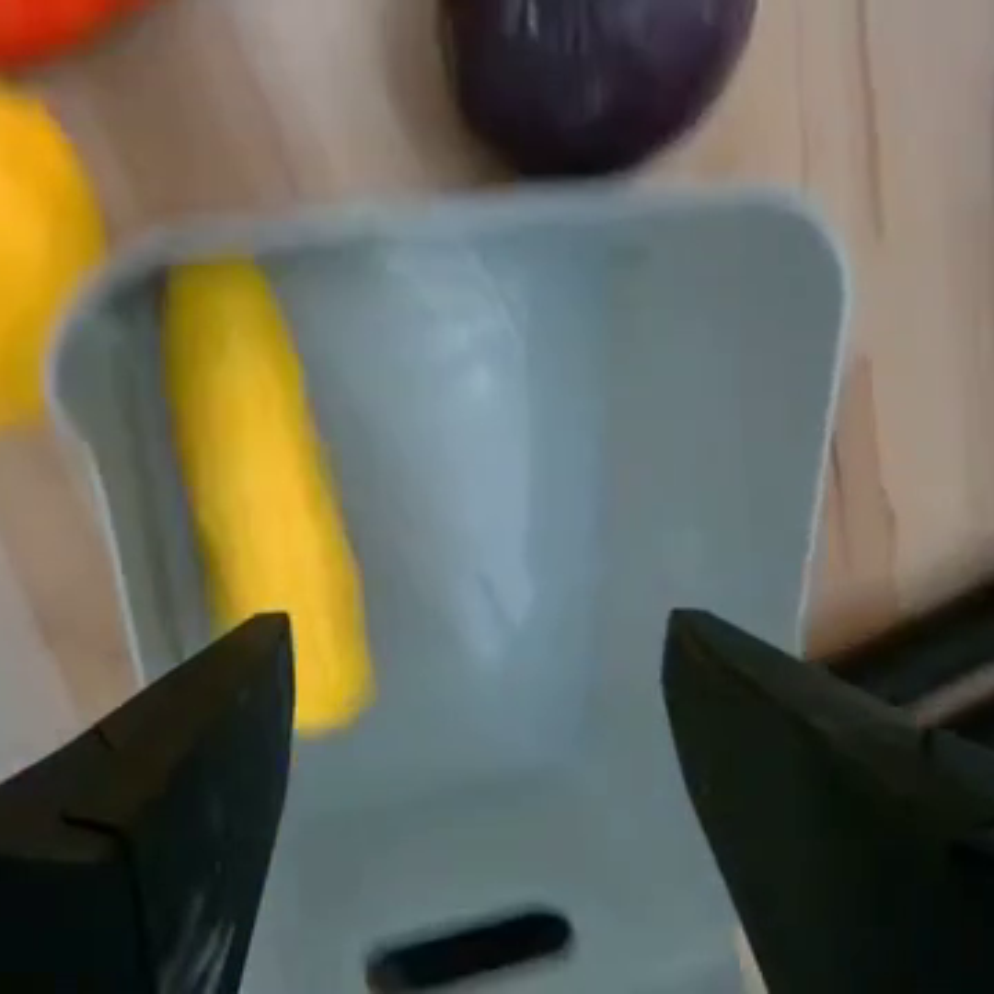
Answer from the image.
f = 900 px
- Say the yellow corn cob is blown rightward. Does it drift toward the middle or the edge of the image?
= the middle
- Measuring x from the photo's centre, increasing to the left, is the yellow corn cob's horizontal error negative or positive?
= positive
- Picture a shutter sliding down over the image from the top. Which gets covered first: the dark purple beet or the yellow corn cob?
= the dark purple beet
